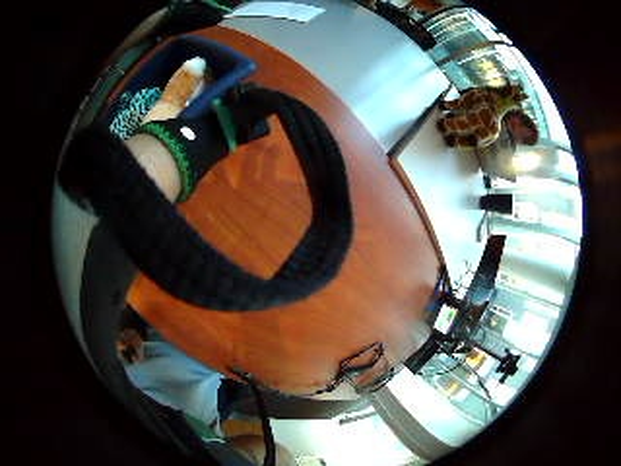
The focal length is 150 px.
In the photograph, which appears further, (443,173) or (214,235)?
(443,173)

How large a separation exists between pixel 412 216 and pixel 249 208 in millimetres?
310

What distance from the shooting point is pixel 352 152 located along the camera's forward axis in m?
0.221

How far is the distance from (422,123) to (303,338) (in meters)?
0.547

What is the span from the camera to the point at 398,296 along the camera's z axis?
0.990 ft

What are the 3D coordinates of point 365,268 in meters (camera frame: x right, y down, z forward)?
(0.094, 0.083, 0.257)

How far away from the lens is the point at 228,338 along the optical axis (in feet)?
0.653

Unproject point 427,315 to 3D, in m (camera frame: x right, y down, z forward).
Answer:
(0.406, 0.329, 0.384)

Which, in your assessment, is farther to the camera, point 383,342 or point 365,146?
point 383,342

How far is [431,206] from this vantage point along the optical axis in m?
0.272

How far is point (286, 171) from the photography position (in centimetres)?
19.7

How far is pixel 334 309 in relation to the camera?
0.250m

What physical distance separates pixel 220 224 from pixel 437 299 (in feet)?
2.136

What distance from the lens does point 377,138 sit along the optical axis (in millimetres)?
237

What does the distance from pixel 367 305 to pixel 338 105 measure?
388 mm

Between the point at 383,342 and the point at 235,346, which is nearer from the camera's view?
the point at 235,346

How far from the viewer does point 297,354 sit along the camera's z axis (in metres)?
0.243

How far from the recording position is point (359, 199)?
0.235 meters

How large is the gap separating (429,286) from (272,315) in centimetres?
43.7

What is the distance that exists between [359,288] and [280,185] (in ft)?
0.756

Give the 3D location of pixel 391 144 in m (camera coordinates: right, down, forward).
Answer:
(0.149, -0.157, 0.246)
